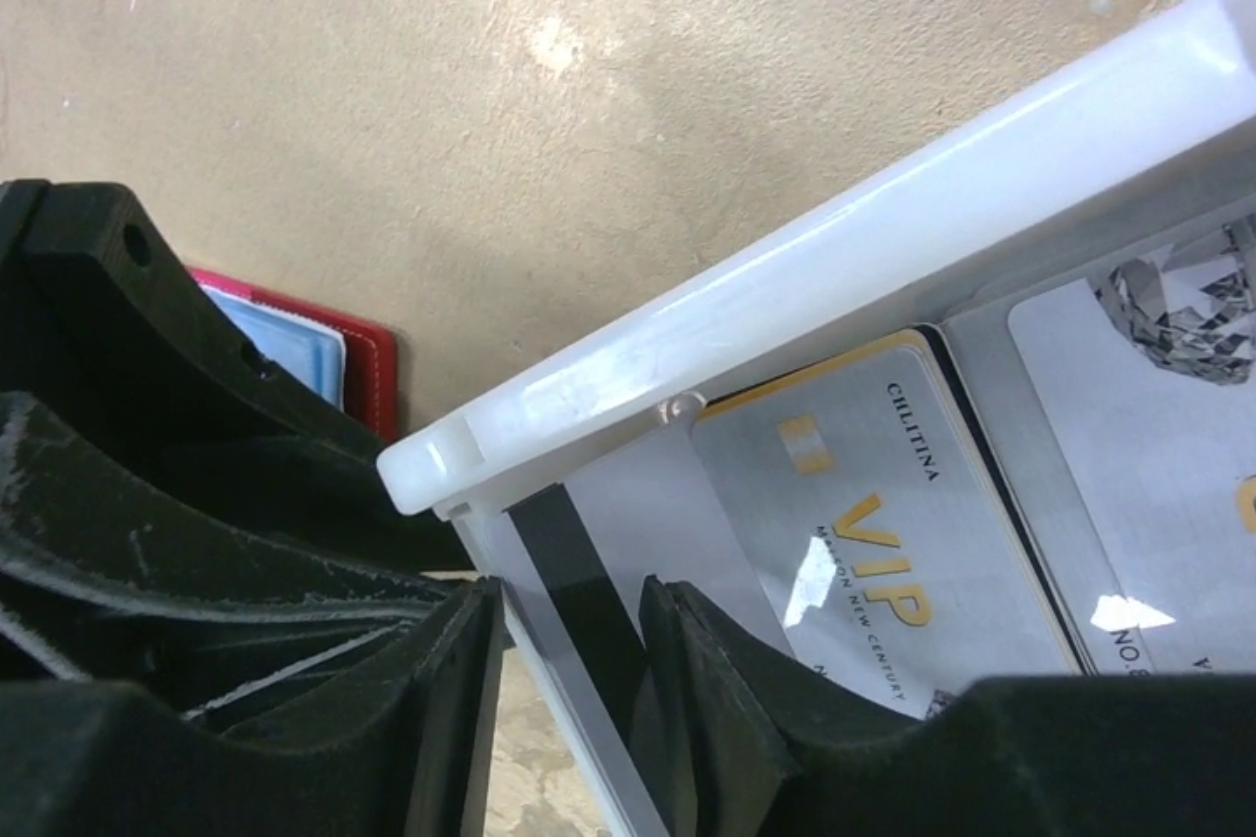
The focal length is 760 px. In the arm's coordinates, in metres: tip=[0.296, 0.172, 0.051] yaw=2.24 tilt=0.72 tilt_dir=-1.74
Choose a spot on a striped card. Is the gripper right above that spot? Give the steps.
Striped card: at (574, 543)
Going straight down, the gripper lands at: (578, 563)
Error right in the image ≈ 0.001 m
Error up in the image ≈ 0.007 m
Image right, in the arm's axes = (cos(yaw), sin(yaw)) = (cos(2.24), sin(2.24)) = (-0.620, 0.784)
Image up, in the arm's axes = (-sin(yaw), cos(yaw)) = (-0.784, -0.620)
Move = error right * image right + error up * image up = 0.001 * (-0.620, 0.784) + 0.007 * (-0.784, -0.620) = (-0.006, -0.004) m
Target = tip + move = (0.296, 0.172) + (-0.006, -0.004) = (0.290, 0.168) m
Length of the move = sqrt((-0.006)^2 + (-0.004)^2) = 0.007 m
Lined up (within 0.02 m)? 0.007 < 0.02, so yes
